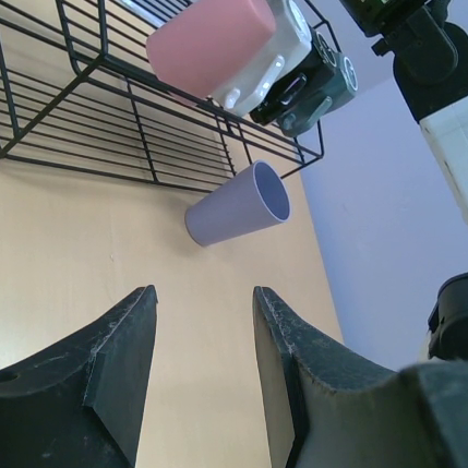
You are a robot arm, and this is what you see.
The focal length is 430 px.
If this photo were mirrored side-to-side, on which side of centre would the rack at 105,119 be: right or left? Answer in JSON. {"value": "right"}
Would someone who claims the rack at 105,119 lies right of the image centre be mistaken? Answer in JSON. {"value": "yes"}
